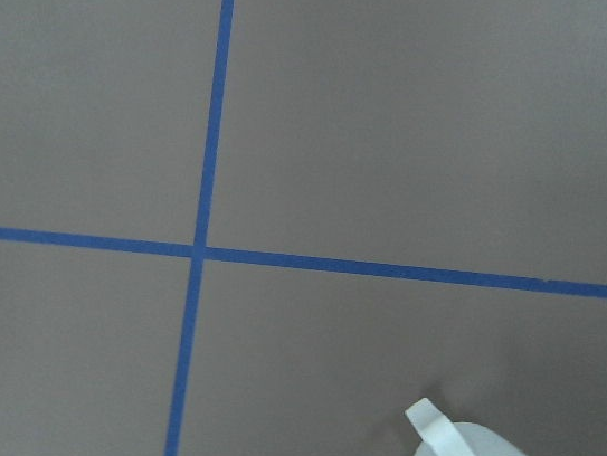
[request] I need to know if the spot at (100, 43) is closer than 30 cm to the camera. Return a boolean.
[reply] False
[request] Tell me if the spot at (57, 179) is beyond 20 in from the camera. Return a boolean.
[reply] False
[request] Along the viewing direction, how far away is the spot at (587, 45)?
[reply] 41.8 cm.
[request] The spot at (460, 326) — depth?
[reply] 39.5 cm.
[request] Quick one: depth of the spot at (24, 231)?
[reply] 39.0 cm.
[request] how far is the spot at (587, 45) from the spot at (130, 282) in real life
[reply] 40.3 cm.
